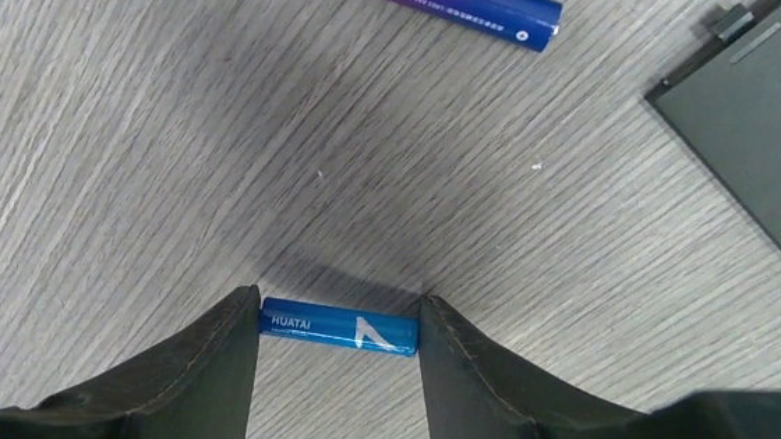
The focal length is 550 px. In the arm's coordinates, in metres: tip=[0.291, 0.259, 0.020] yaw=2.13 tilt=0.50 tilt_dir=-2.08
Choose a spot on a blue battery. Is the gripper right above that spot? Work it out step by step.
Blue battery: pixel (325, 325)
Going straight down, the gripper lands at: (337, 307)
Gap right in the image ≈ -0.002 m
Gap up in the image ≈ -0.003 m
Image right, in the arm's axes = (cos(yaw), sin(yaw)) = (cos(2.13), sin(2.13)) = (-0.531, 0.848)
Image up, in the arm's axes = (-sin(yaw), cos(yaw)) = (-0.848, -0.531)
Move = gap right * image right + gap up * image up = -0.002 * (-0.531, 0.848) + (-0.003) * (-0.848, -0.531) = (0.004, 0.000) m
Target = tip + move = (0.291, 0.259) + (0.004, 0.000) = (0.295, 0.259) m
Distance to move = sqrt(0.004^2 + 0.000^2) = 0.004 m
Lined up (within 0.02 m)? 0.004 < 0.02, so yes
